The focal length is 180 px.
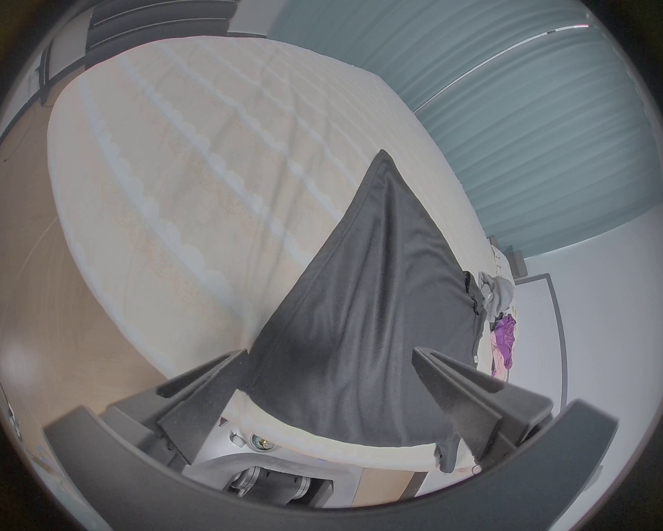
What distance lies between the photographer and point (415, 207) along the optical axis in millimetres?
343

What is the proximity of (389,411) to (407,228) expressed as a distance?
11.13 inches

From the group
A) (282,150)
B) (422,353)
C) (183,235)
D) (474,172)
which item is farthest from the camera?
(474,172)

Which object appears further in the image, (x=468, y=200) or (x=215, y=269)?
(x=468, y=200)

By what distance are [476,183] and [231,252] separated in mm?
1764

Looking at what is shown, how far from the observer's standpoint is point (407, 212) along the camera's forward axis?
0.314 m

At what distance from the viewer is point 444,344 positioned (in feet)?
0.968

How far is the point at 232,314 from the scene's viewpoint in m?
0.128

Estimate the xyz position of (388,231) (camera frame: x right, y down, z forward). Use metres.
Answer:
(0.086, -0.051, 0.259)

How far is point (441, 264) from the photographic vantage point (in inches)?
13.99

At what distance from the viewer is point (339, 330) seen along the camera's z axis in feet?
0.563

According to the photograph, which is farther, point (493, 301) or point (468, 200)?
point (468, 200)

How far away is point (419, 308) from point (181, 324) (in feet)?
0.979

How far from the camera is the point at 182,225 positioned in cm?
11.7

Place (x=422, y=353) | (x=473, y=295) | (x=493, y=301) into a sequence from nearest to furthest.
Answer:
(x=422, y=353), (x=473, y=295), (x=493, y=301)

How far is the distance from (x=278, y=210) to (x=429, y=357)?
0.564 ft

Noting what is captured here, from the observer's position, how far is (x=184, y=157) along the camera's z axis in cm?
12.3

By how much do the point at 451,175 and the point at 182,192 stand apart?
117.6 centimetres

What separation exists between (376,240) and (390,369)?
0.557ft

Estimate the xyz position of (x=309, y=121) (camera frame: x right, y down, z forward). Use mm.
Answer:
(-33, -228, 236)

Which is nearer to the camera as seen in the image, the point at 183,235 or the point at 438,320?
the point at 183,235

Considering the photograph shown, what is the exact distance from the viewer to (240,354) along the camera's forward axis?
8.6cm

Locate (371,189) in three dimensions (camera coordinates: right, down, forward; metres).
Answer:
(0.064, -0.120, 0.268)
